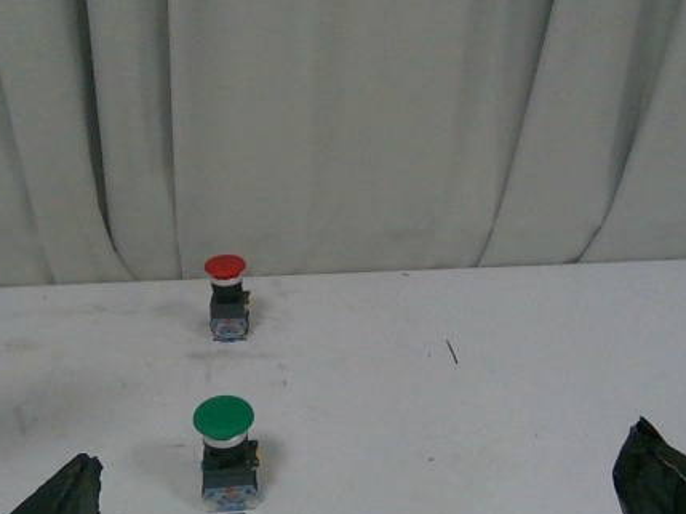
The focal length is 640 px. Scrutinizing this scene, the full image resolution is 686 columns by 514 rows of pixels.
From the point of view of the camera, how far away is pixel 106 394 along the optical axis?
0.518 metres

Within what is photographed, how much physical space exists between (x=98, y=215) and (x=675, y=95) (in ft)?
1.882

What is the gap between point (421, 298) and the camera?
0.675 m

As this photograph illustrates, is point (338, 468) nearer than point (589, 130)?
Yes

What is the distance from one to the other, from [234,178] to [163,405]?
0.793ft

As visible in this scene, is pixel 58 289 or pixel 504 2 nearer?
pixel 504 2

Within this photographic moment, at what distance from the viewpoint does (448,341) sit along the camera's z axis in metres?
0.601

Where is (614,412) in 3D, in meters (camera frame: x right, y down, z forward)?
(0.216, 0.124, 0.518)

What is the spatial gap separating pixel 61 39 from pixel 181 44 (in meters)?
0.105

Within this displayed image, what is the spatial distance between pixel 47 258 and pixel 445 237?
432 millimetres

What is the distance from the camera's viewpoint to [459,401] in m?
0.523

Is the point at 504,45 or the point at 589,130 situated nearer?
the point at 504,45

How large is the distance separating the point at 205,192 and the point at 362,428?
11.47 inches

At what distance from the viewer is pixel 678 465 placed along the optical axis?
9.1cm

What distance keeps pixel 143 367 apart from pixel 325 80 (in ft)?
1.015

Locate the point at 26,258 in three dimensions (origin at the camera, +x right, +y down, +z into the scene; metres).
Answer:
(-0.343, 0.001, 0.663)

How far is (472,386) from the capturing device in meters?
0.542

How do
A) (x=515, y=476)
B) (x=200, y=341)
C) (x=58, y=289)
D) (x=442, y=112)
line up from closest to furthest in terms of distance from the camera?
(x=515, y=476)
(x=200, y=341)
(x=442, y=112)
(x=58, y=289)

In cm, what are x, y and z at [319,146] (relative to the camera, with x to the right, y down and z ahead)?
(-2.4, -10.6, 63.2)

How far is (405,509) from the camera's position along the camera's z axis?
416mm

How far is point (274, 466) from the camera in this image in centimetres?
44.8

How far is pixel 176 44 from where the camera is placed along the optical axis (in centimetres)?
56.1

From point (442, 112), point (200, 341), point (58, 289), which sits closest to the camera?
point (200, 341)
